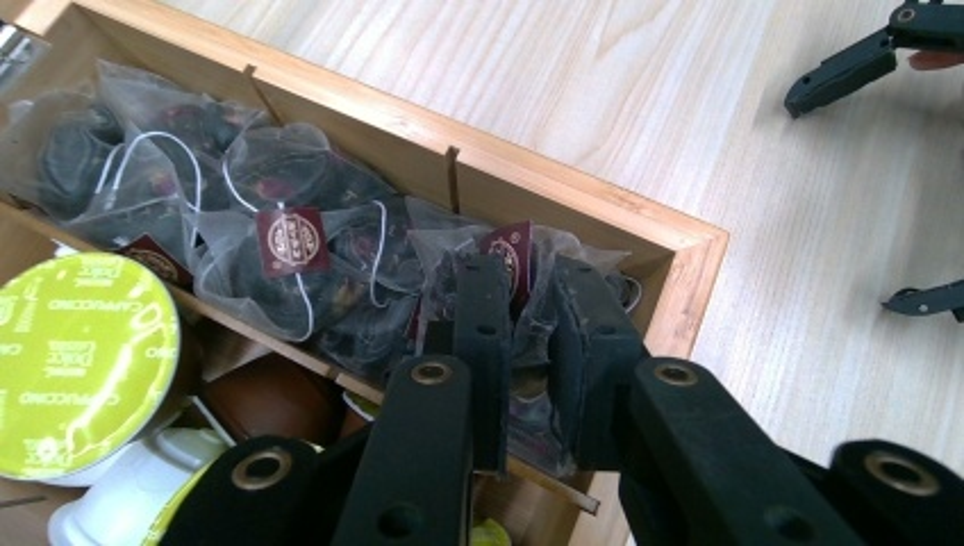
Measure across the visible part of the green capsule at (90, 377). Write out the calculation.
True size ≈ 5.2 cm
Endpoints: (90, 253), (90, 465)
Size in the image = 465 - 253 = 212 px
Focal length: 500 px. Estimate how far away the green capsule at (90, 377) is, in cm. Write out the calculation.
Distance from the camera = focal length * true size / size in the image = 500 * 5.2 / 212 = 12.3 cm
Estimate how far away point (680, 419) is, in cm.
6.1
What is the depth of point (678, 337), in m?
0.127
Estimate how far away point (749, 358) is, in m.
0.200
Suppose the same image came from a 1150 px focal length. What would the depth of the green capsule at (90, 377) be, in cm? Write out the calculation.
Distance from the camera = focal length * true size / size in the image = 1150 * 5.2 / 212 = 28.2 cm
